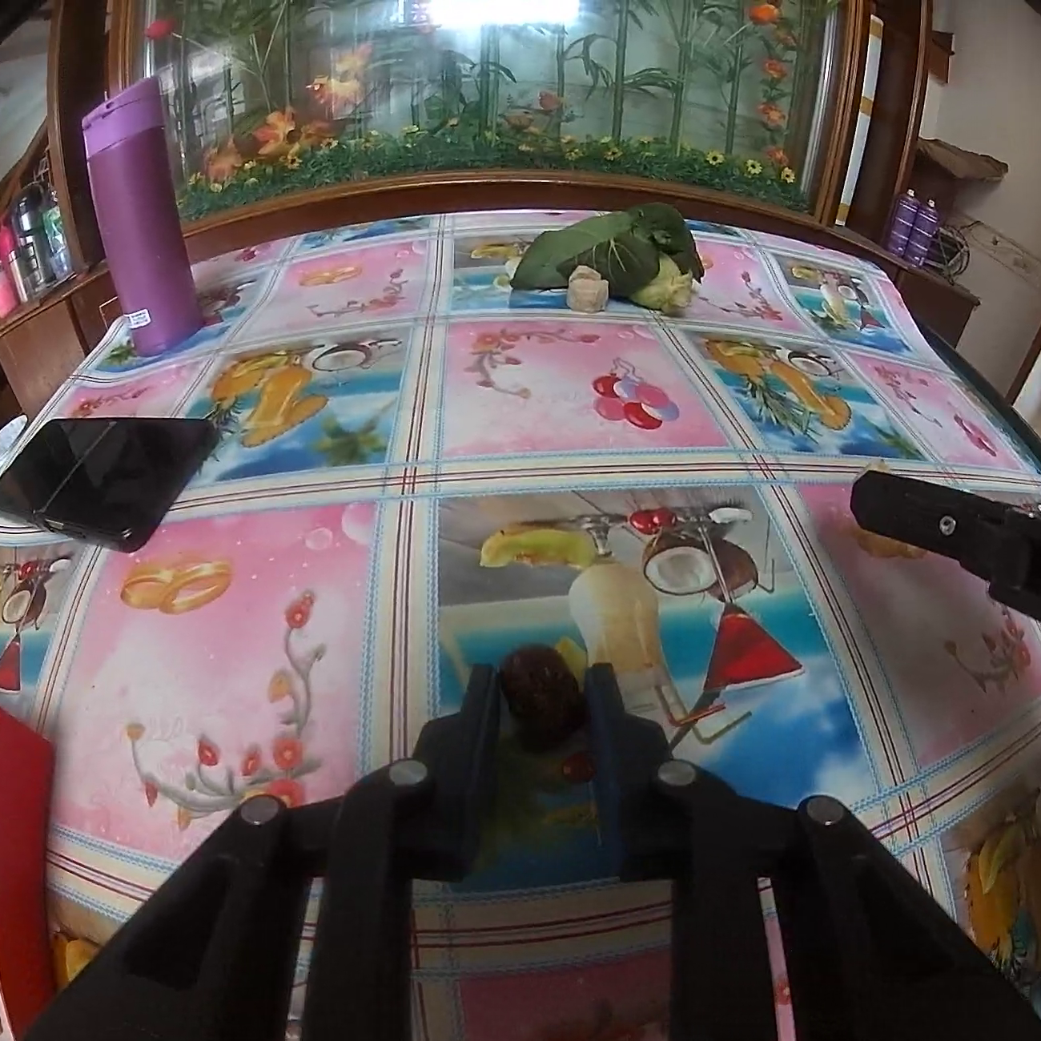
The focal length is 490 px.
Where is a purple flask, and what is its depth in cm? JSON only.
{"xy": [896, 229], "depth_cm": 86.7}
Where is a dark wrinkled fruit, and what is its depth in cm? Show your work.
Pixel: (540, 688)
Opposite edges: (526, 645), (560, 743)
Apparent span = sqrt((560 - 526)**2 + (743 - 645)**2) = 104 px
Physical span ~ 2.7 cm
Depth = focal length * physical span / apparent span = 490 * 2.7 / 104 = 12.7 cm
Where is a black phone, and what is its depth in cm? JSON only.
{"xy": [117, 489], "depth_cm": 15.9}
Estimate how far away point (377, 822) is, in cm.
6.2
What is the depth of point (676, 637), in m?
0.143
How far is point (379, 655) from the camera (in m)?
0.135
